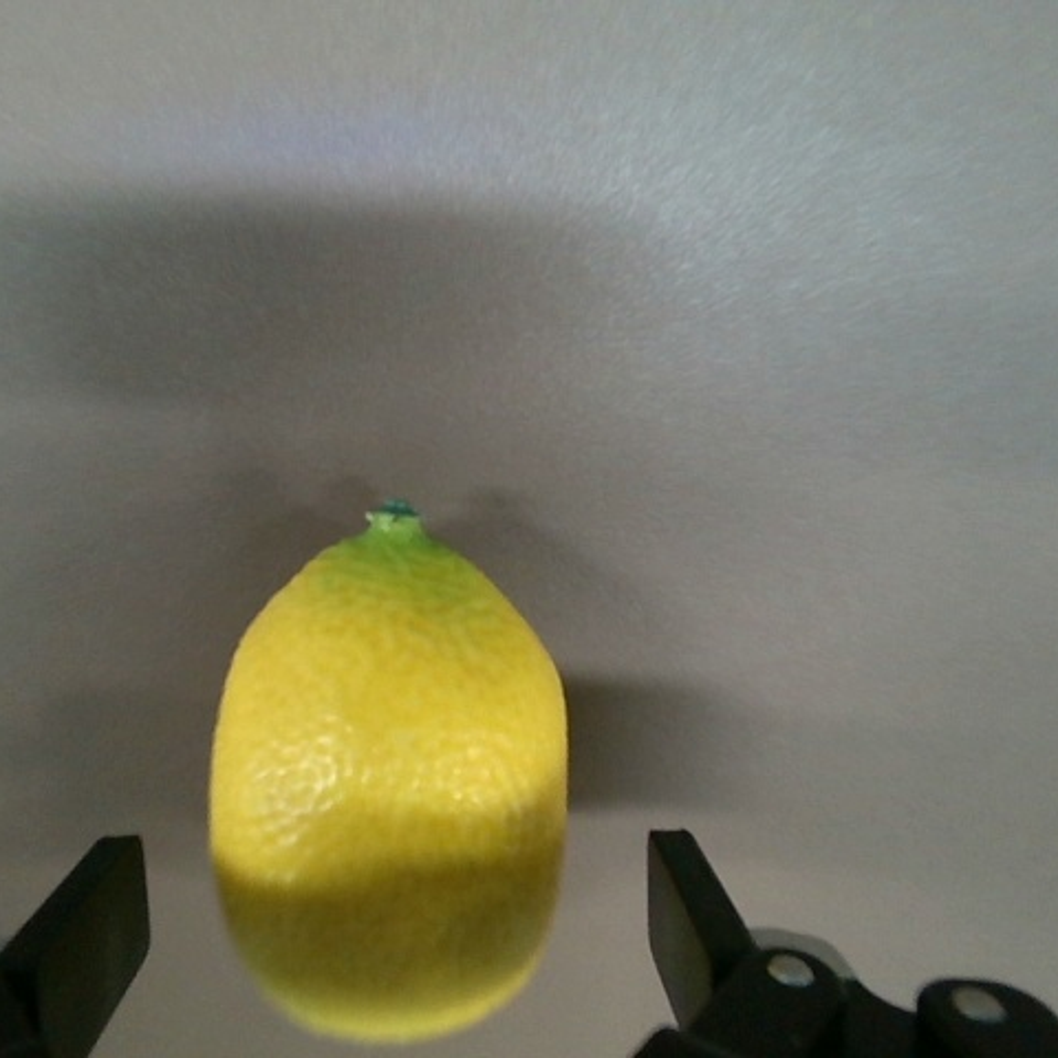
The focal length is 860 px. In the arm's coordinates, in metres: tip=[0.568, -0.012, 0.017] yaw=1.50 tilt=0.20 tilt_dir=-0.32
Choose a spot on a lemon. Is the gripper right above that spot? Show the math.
Lemon: pixel (389, 776)
Spot straight below the gripper: (398, 843)
Error right in the image ≈ 0.003 m
Error up in the image ≈ 0.038 m
Image right, in the arm's axes = (cos(yaw), sin(yaw)) = (cos(1.50), sin(1.50)) = (0.071, 0.997)
Image up, in the arm's axes = (-sin(yaw), cos(yaw)) = (-0.997, 0.071)
Move = error right × image right + error up × image up = 0.003 × (0.071, 0.997) + 0.038 × (-0.997, 0.071) = (-0.038, 0.006) m
Target = tip + move = (0.568, -0.012) + (-0.038, 0.006) = (0.530, -0.006) m
Length of the move = √((-0.038)² + 0.006²) = 0.038 m
Lined up (within 0.02 m)? 0.038 ≥ 0.02, so no
